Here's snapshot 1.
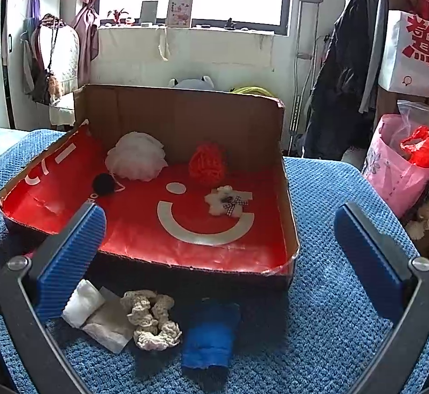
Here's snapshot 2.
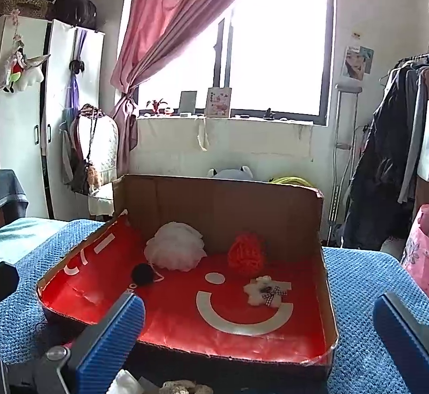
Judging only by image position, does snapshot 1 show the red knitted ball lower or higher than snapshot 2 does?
higher
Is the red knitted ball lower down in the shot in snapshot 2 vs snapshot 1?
yes
